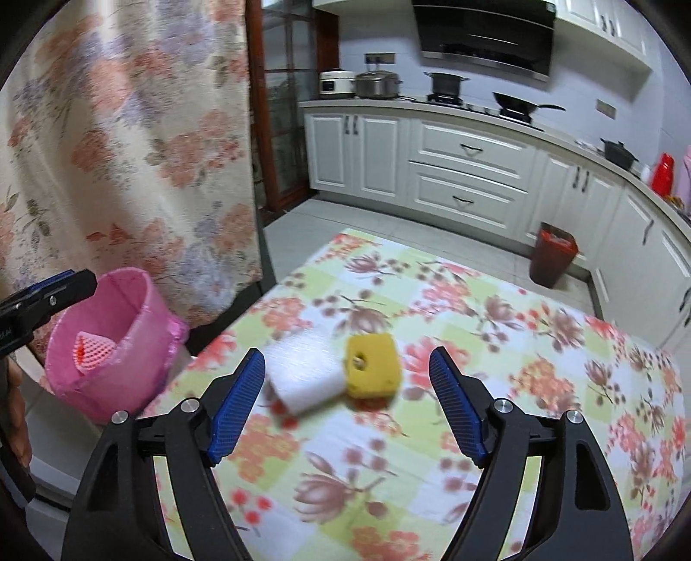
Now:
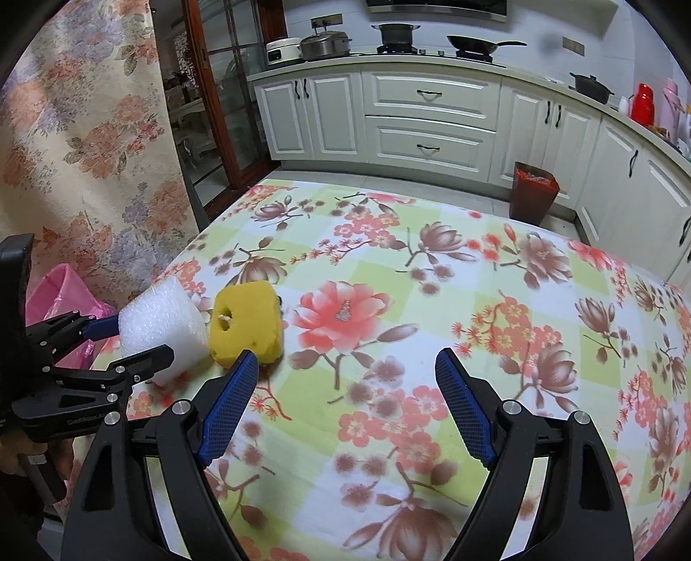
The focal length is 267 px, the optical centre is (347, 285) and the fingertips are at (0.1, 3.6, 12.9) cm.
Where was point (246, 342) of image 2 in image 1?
[382, 380]
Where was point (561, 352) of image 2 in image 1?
[573, 397]
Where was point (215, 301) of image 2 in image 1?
[348, 345]
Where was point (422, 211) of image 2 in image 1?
[485, 285]
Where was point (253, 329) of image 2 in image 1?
[386, 371]
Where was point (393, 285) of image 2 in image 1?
[470, 344]
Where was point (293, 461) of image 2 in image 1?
[410, 465]
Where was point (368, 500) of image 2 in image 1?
[460, 487]
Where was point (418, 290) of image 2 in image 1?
[486, 349]
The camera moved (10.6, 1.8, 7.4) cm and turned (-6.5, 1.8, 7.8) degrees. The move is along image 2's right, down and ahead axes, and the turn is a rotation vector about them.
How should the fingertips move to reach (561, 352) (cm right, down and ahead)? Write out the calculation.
In image 1: (573, 397)
Lens distortion: too large to triangulate
Depth ≈ 16.4 cm
Right of the camera ≈ 17.9 cm
Down from the camera ≈ 5.7 cm
Offset = (right, down, depth) - fingertips = (17.9, 5.7, 16.4) - (0.1, 3.6, 12.9) = (17.8, 2.1, 3.5) cm
If I closed now, would that point be between the fingertips? no
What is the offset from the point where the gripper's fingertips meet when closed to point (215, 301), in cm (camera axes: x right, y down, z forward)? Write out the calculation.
In image 1: (348, 345)
Lens distortion: too large to triangulate
Depth ≈ 19.9 cm
Right of the camera ≈ -10.8 cm
Down from the camera ≈ 1.4 cm
Offset = (right, down, depth) - fingertips = (-10.8, 1.4, 19.9) - (0.1, 3.6, 12.9) = (-10.9, -2.2, 7.0) cm
If I closed now, would that point be between the fingertips? no
